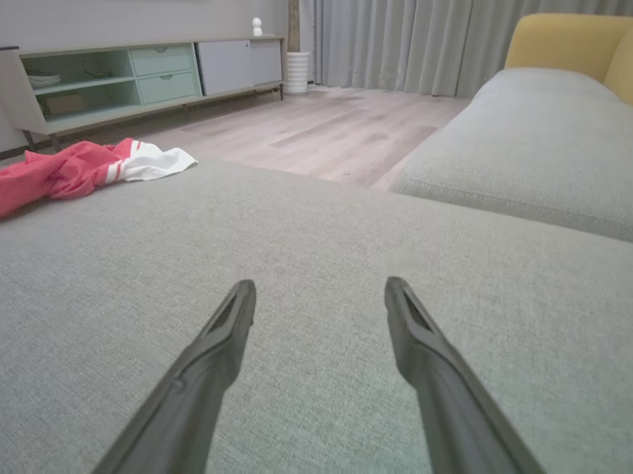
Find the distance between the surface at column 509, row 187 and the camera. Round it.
About 50 cm.
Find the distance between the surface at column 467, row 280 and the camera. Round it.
About 23 cm.
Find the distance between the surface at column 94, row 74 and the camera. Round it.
About 192 cm.
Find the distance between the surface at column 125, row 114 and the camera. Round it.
About 188 cm.
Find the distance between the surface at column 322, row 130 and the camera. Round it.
About 219 cm.
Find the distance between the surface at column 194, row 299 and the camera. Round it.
About 22 cm.
